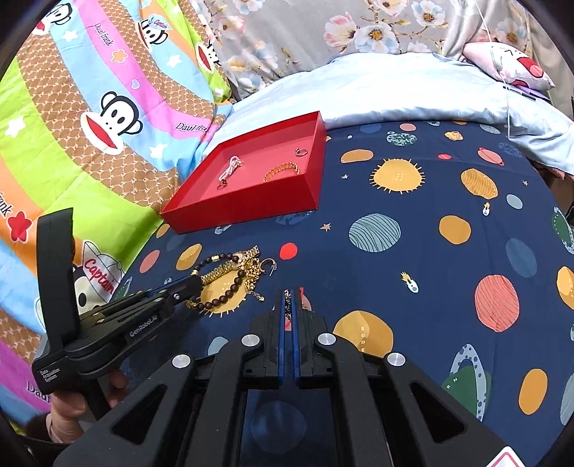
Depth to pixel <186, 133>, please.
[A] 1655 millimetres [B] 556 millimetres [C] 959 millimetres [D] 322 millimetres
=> [B]
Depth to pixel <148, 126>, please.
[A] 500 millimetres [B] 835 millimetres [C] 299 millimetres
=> [A]
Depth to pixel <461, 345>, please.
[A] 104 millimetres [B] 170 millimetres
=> [A]
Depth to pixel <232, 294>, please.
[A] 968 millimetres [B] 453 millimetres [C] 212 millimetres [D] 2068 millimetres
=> [C]
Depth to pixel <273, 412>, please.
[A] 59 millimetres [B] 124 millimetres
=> [B]
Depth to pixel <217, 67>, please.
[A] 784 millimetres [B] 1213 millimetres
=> [A]
